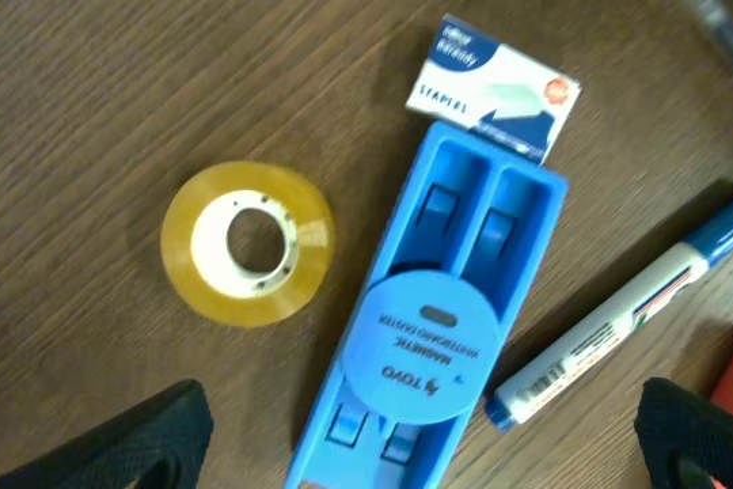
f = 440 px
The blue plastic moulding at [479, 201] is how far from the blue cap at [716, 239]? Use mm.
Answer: 94 mm
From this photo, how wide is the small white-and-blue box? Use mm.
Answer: 30 mm
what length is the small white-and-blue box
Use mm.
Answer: 52 mm
